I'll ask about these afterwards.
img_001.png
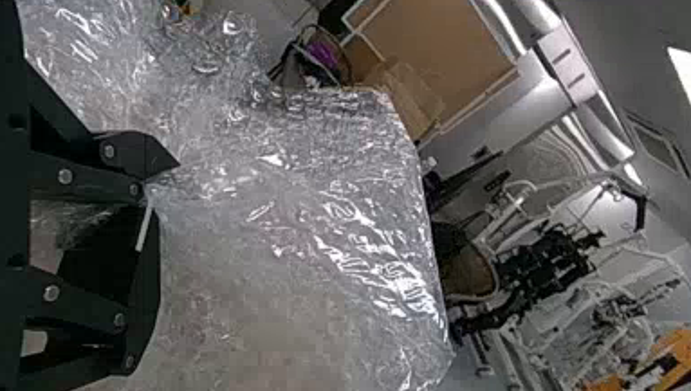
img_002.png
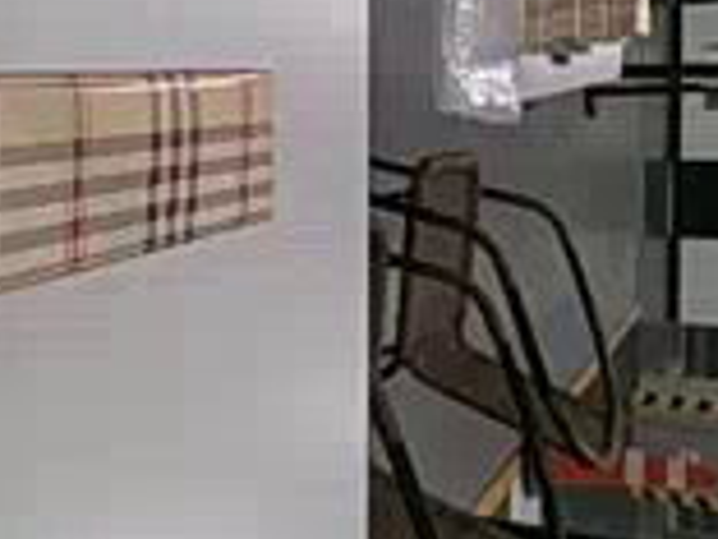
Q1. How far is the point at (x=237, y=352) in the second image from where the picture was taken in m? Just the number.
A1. 0.43

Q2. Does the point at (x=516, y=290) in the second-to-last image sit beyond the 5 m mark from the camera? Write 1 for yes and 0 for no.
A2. 0

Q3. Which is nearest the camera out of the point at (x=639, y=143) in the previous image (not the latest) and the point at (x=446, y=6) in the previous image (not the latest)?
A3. point at (x=446, y=6) in the previous image (not the latest)

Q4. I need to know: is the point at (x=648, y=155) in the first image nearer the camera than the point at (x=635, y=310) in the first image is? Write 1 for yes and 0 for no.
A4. 0

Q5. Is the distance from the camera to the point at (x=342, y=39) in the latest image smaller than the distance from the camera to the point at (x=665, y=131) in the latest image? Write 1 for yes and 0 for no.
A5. 1

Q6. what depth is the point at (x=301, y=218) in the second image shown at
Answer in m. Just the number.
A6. 0.48

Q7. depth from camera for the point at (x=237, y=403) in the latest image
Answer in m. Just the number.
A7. 0.43

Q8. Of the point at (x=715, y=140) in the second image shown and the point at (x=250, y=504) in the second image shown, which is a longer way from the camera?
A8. point at (x=715, y=140) in the second image shown

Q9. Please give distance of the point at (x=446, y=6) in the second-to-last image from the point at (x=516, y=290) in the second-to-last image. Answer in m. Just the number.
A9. 2.39

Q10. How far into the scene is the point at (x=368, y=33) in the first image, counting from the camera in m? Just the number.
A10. 3.35

